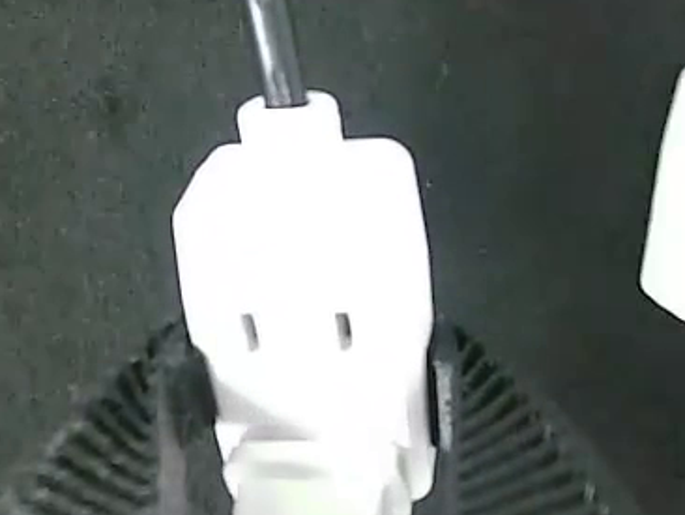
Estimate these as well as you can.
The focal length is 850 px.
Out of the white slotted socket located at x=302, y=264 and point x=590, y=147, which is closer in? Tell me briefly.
Looks like the white slotted socket located at x=302, y=264.
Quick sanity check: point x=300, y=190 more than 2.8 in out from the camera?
yes
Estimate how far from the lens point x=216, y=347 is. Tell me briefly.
4.7 in.
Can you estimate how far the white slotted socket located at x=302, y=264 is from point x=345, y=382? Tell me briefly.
Around 0.7 in, point to point.
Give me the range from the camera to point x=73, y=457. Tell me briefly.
Its depth is about 3.9 in.
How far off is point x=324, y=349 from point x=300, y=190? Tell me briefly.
I get 0.9 in.
